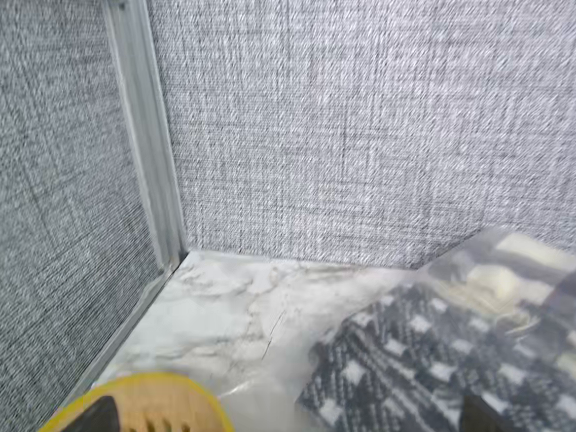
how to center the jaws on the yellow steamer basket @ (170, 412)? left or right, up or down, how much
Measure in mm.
82 mm left and 161 mm down
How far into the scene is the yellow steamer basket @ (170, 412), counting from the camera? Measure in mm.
266 mm
